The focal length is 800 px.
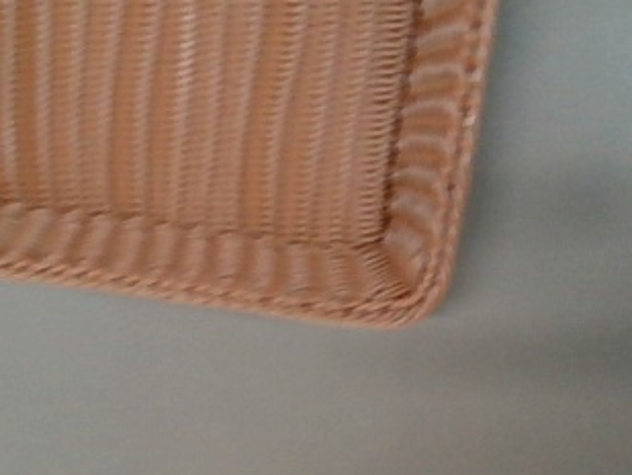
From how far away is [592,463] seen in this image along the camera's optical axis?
0.531 metres

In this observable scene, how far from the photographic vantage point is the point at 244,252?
50.4 centimetres

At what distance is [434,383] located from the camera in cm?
52.7

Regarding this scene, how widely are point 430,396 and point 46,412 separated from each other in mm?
265

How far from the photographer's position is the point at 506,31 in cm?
49.8

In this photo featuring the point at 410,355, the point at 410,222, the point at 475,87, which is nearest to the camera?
the point at 475,87

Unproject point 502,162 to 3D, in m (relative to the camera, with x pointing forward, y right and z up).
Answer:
(0.508, 0.116, 0.045)

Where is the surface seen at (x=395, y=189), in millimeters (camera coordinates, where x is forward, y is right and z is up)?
(506, 50, 29)

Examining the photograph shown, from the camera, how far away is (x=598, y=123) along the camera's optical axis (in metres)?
0.504

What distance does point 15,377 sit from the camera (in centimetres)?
53.3

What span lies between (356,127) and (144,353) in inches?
8.01

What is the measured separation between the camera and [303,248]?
0.513m

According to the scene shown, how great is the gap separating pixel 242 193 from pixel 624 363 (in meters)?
0.275

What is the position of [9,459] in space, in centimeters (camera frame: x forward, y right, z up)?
(54.1, -21.8, -15.7)

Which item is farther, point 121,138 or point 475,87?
point 121,138

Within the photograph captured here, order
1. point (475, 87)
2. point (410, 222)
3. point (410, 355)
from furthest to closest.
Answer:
point (410, 355)
point (410, 222)
point (475, 87)

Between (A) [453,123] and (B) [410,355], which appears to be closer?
(A) [453,123]

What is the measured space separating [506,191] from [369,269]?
100 mm

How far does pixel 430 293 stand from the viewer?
18.14 inches

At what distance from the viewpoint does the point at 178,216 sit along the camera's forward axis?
517 mm

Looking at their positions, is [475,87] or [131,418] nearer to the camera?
[475,87]

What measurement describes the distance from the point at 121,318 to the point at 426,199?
0.216 meters
